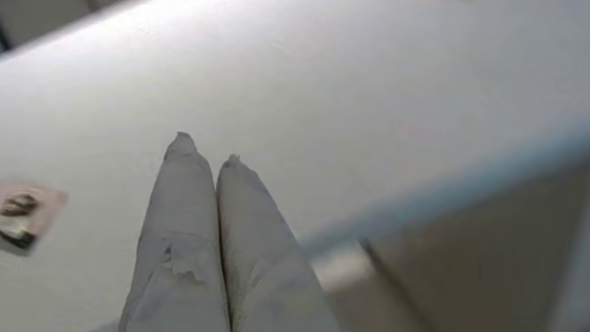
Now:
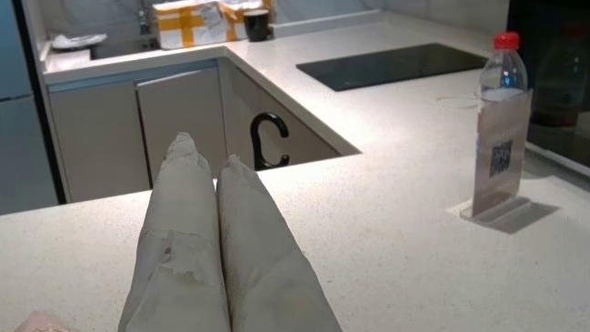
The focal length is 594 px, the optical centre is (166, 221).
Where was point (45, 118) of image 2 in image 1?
out of view
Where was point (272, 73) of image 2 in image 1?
out of view
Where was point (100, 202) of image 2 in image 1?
[46, 46]
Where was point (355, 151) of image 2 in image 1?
out of view
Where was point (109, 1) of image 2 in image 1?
out of view
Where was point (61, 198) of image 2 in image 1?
[4, 43]
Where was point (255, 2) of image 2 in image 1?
out of view
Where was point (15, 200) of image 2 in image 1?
out of view
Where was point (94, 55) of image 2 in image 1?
out of view
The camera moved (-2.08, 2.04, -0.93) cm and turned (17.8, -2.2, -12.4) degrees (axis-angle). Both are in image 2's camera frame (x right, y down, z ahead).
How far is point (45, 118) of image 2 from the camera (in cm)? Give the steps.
Same point in image 1: out of view, so can't triangulate
Depth by eye ~ 212.8 cm
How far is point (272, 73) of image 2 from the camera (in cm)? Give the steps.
Same point in image 1: out of view, so can't triangulate
Depth by eye ~ 168.4 cm
